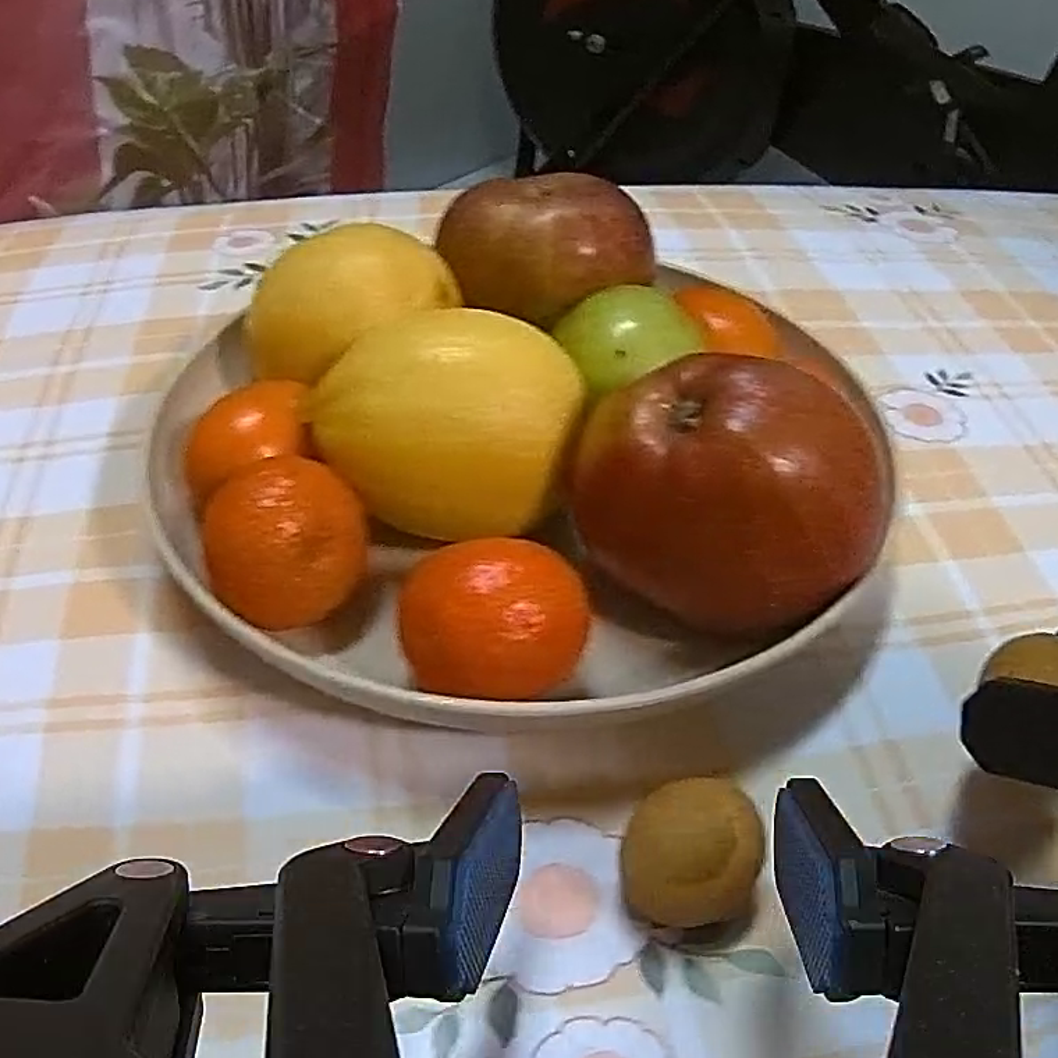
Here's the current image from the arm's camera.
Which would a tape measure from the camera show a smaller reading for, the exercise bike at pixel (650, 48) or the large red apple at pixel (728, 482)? The large red apple
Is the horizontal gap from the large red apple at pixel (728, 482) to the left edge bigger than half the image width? Yes
